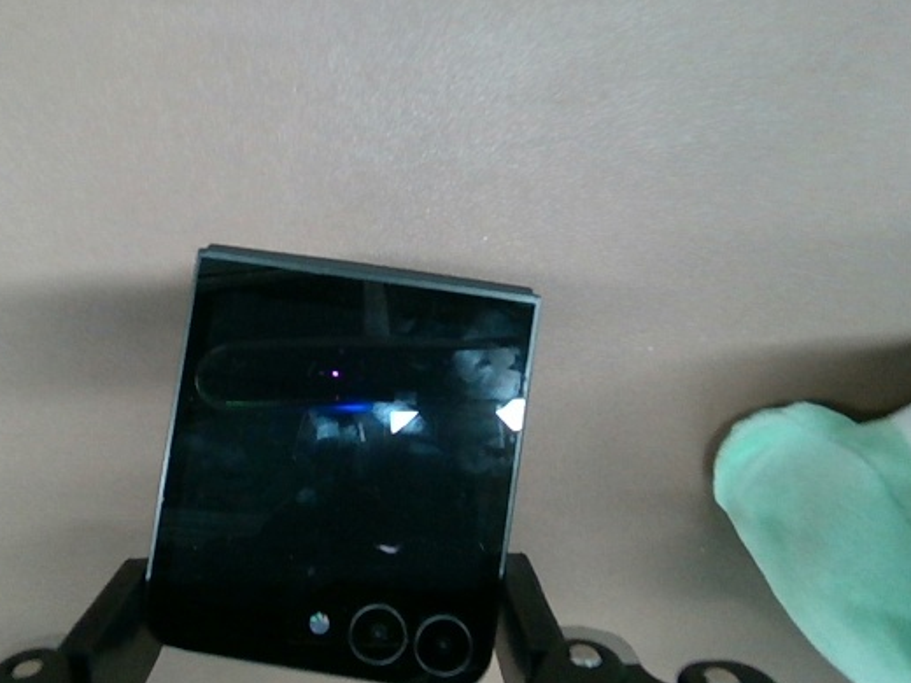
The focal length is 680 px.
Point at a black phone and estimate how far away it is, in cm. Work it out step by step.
Position in the image: (340, 464)
Opposite edges: (311, 668), (370, 267)
Apparent size = √((370 − 311)² + (668 − 267)²) = 405 px
True size ≈ 8.0 cm
Depth = focal length × true size / apparent size = 680 × 8.0 / 405 = 13.4 cm
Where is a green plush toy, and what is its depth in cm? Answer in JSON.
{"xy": [819, 491], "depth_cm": 14.7}
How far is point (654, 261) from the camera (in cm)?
17.8
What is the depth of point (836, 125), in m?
0.172
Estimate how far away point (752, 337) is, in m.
0.181
